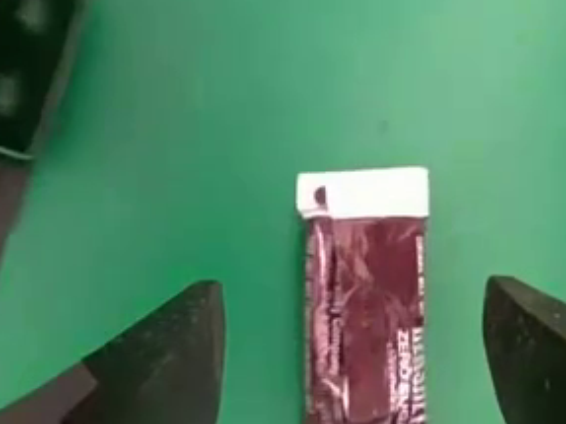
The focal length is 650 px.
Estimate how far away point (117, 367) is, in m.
0.073
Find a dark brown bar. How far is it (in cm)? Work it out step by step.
Location: (363, 330)
Edges: (304, 330), (423, 330)
Size in pixels = 423 − 304 = 119 px
True size ≈ 2.8 cm
Depth = focal length × true size / size in pixels = 650 × 2.8 / 119 = 15.3 cm
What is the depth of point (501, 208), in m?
0.169
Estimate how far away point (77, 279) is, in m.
0.161
